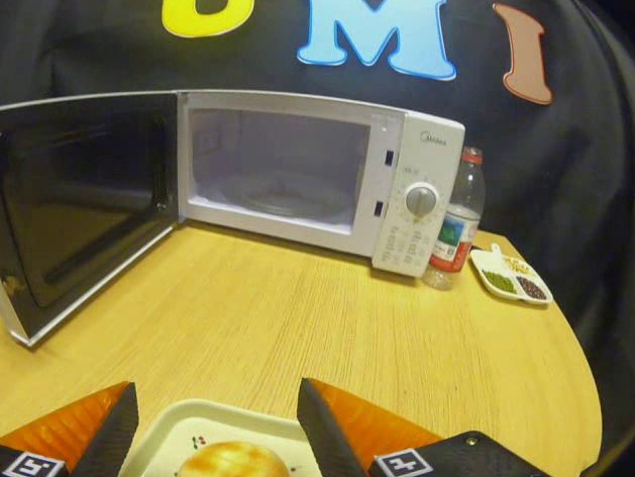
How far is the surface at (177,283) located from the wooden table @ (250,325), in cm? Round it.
roughly 12 cm
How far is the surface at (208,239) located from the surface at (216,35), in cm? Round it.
roughly 60 cm
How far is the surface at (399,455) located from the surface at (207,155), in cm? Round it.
roughly 45 cm
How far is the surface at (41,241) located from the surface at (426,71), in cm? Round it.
roughly 75 cm
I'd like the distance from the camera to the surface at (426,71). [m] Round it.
0.61 m from the camera.
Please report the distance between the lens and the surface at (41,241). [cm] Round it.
21 cm.
